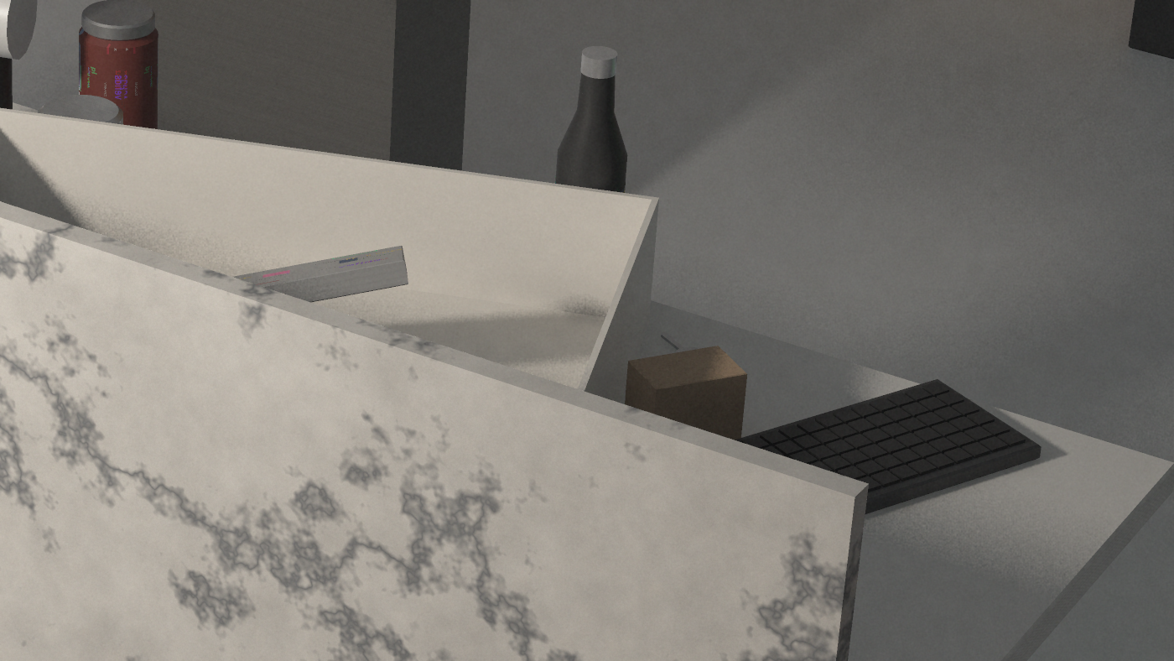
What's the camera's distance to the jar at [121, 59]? Around 315 centimeters
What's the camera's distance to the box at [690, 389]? Around 277 centimeters
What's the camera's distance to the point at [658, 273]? Around 514 centimeters
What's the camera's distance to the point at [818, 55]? Around 592 centimeters
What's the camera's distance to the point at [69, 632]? Around 253 centimeters
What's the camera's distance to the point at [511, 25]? Around 595 centimeters
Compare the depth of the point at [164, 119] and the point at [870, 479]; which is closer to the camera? The point at [870, 479]
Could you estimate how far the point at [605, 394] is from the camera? Around 277 centimeters
